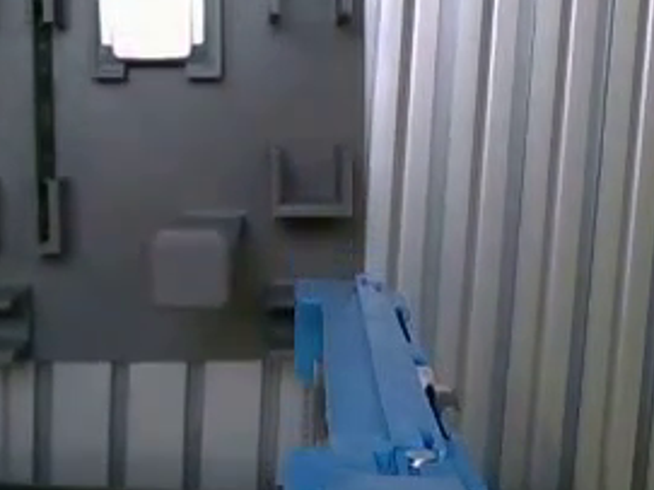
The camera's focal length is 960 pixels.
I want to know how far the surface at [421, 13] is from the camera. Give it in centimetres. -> 48.2 cm
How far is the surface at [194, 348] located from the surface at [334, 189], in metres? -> 0.107 m
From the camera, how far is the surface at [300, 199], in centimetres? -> 47.5 cm
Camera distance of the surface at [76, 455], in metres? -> 0.487 m
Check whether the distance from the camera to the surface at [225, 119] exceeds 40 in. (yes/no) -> no
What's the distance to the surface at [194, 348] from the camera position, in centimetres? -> 48.3 cm
